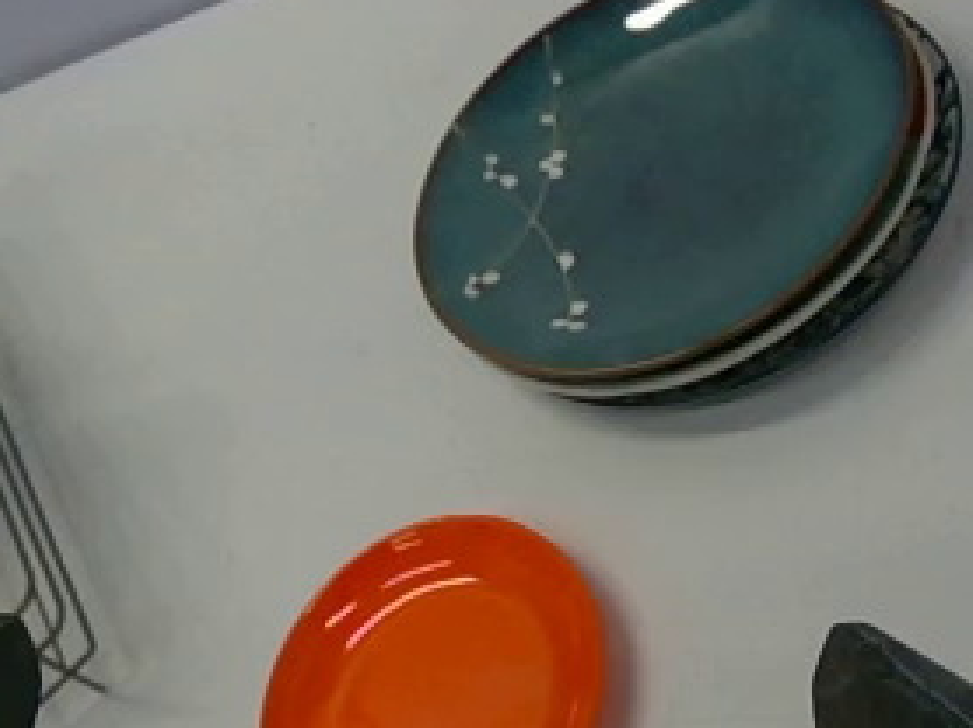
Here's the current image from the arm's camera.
Can I get the width of the dark teal plate? Round it. -> roughly 22 cm
In the actual world, the stacked plates at (838, 313) is how far from the dark teal plate at (670, 162)? Round it. -> roughly 12 cm
Checking: how far is the dark teal plate from my camera right now? Round it. -> roughly 58 cm
